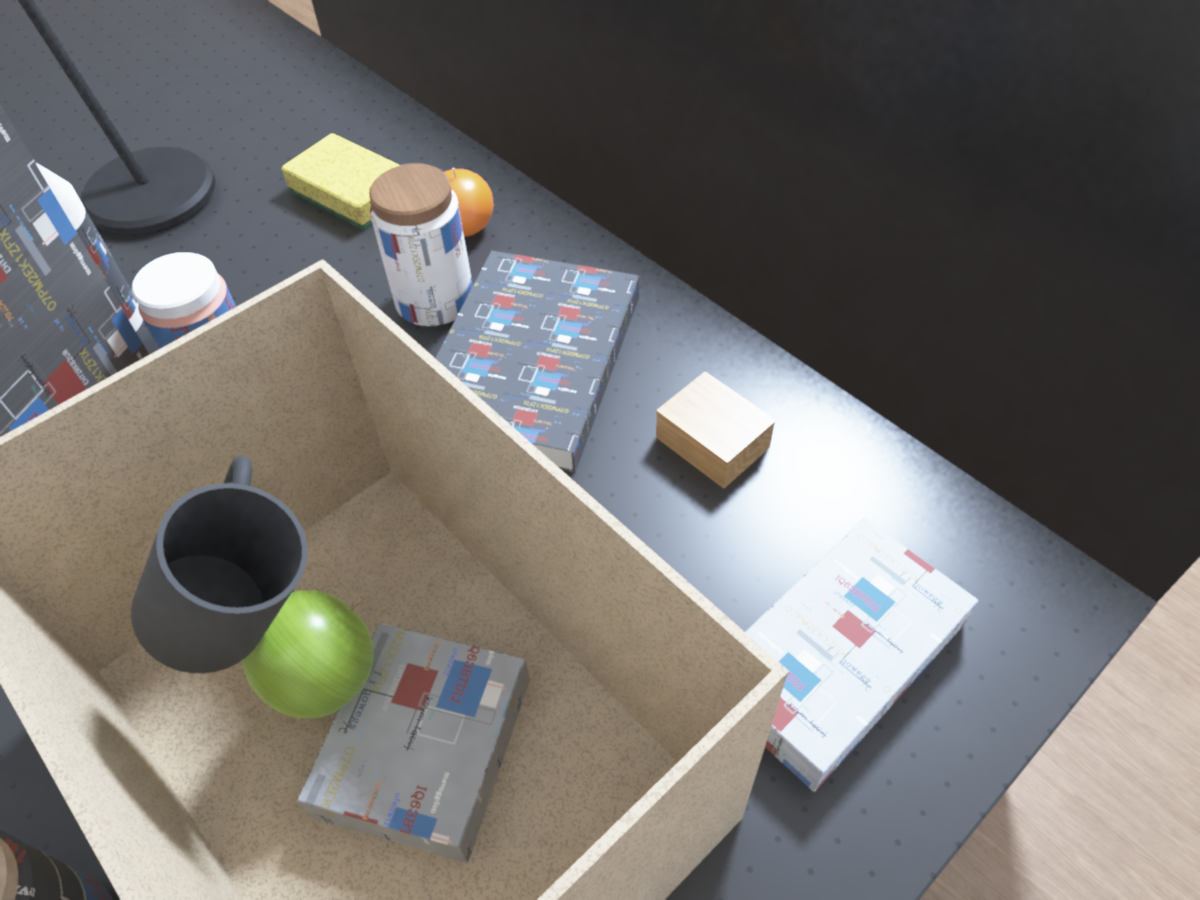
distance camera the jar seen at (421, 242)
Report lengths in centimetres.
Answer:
77.7
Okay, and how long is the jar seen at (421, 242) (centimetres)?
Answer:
14.1
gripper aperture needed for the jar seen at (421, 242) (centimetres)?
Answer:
7.2
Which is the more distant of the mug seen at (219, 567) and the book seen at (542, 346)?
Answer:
book
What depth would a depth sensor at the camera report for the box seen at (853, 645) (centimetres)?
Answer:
61.7
